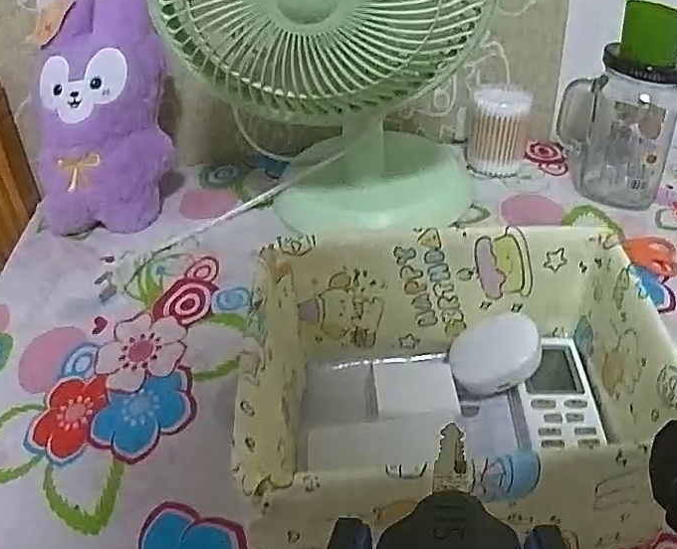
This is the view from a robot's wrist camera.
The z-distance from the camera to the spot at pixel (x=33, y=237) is 0.552 meters.
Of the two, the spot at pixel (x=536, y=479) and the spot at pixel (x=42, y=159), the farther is the spot at pixel (x=42, y=159).
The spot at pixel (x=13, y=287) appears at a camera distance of 0.493 meters.
